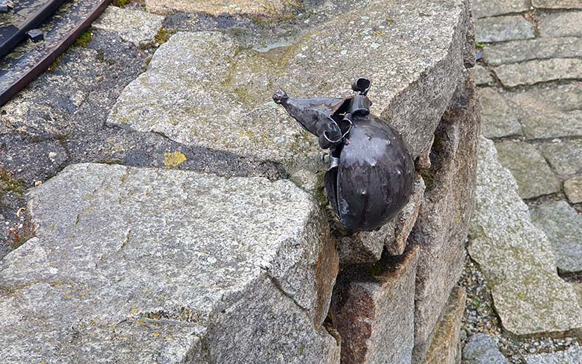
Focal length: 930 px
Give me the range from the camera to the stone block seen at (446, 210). 5.1 ft
